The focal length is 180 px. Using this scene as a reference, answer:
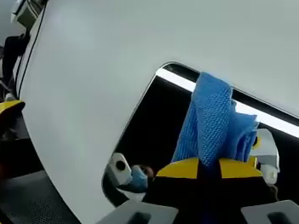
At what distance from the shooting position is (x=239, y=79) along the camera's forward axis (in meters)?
0.133

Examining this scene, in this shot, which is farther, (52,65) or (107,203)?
(52,65)

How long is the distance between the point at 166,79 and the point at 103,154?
0.108m

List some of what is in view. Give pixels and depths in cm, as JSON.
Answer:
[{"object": "blue cleaning cloth", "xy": [211, 118], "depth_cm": 9.8}]

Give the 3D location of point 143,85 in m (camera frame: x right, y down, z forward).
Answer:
(-0.006, -0.026, 0.182)

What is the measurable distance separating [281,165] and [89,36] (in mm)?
294

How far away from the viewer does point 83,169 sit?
20.8cm

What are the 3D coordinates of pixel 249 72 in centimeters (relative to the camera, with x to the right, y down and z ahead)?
(8.2, -3.1, 13.0)

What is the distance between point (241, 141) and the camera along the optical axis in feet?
0.323

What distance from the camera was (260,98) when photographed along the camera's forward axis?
12.1 centimetres

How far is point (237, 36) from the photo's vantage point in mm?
141

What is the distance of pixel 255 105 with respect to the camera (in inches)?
4.72

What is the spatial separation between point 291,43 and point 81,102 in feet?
0.817

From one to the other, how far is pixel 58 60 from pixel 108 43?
0.136 meters

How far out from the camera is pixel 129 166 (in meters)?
0.168

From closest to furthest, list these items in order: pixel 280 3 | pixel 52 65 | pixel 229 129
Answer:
pixel 229 129
pixel 280 3
pixel 52 65

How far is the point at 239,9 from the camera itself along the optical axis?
14.3cm

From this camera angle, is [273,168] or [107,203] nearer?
[273,168]
